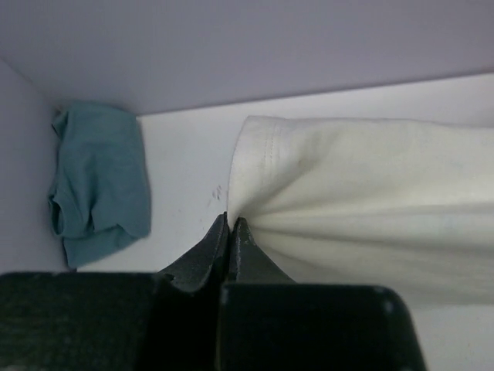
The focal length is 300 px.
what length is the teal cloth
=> About 10.4 inches, I think.
